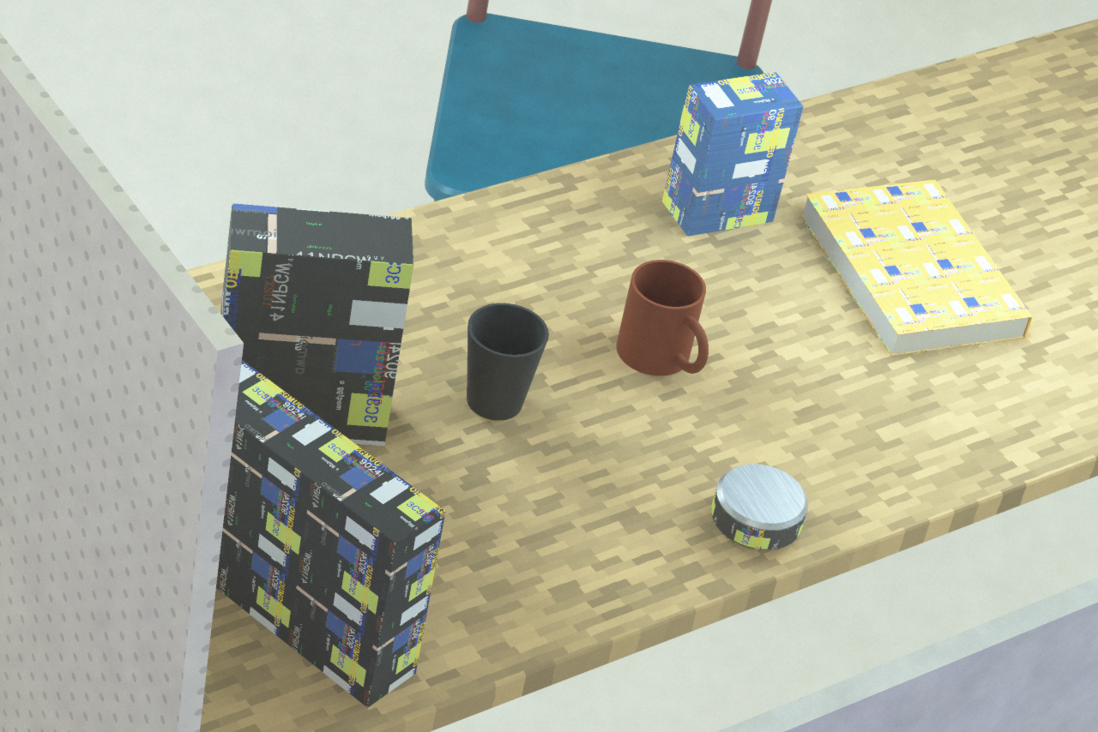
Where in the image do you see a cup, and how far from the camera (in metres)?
[503, 358], 2.610 metres

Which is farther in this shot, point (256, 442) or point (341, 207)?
point (341, 207)

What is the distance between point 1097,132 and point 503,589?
1.041 metres

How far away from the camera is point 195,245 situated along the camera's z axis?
4215 millimetres

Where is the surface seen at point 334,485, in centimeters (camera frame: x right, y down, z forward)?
(-17.1, 9.6, 229.5)

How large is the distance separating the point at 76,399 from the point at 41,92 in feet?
0.779

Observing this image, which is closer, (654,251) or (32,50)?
(654,251)

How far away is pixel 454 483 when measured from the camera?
2602mm

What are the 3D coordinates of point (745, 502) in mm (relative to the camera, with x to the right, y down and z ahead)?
(178, 124, 2591)

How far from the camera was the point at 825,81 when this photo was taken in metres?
4.788

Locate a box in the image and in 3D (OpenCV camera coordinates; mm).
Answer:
(322, 308), at (-199, -51, 2509)

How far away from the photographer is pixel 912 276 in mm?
2890

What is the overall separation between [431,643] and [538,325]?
0.356 meters

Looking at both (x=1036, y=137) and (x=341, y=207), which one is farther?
(x=341, y=207)

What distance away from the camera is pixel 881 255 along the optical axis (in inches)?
114.51

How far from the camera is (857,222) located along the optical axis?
2.944 m

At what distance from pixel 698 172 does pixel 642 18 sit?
2.002 metres

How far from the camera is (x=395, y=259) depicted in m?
2.484

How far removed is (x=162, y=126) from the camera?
4.417 m
